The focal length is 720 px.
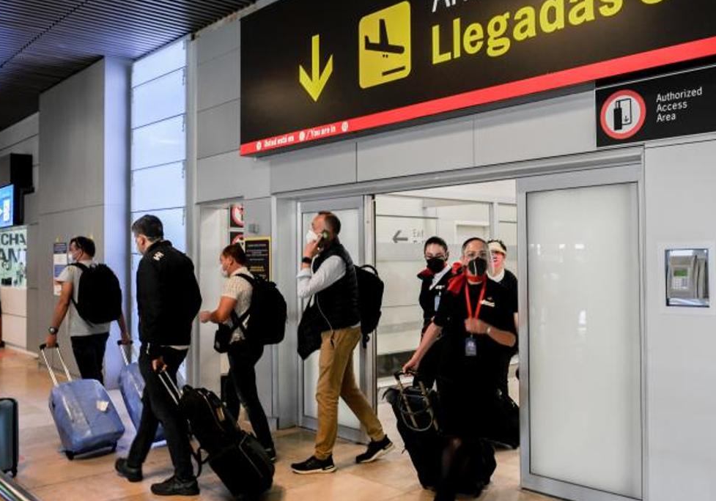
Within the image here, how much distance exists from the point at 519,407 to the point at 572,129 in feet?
5.42

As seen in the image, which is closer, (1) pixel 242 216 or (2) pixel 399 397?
(2) pixel 399 397

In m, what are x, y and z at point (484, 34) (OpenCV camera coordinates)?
(0.73, -1.26, 4.19)

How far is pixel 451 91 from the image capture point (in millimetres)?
4371

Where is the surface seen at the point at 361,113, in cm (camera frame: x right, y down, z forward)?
(2, -96, 500)

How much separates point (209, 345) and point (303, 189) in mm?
2257

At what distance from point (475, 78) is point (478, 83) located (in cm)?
4

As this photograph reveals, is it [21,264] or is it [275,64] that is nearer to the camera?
[275,64]

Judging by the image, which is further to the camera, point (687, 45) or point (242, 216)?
point (242, 216)

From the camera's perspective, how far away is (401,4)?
4739 mm

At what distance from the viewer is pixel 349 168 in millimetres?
5192

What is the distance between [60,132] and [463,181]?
6445 mm

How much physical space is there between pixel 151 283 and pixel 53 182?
5.89m

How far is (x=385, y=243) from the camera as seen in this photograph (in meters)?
7.91

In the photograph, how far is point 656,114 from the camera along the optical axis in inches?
137

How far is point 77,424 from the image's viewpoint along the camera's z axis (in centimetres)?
493

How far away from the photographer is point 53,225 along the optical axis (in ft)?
30.6

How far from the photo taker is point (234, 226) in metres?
7.31

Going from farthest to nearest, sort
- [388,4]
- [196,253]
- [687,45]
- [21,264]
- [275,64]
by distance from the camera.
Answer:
[21,264] → [196,253] → [275,64] → [388,4] → [687,45]

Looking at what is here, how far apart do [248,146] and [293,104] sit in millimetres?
646

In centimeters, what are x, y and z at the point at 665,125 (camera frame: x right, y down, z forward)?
(146, -59, 344)

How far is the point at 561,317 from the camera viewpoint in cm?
407

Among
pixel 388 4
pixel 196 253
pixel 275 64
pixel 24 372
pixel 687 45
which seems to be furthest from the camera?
pixel 24 372
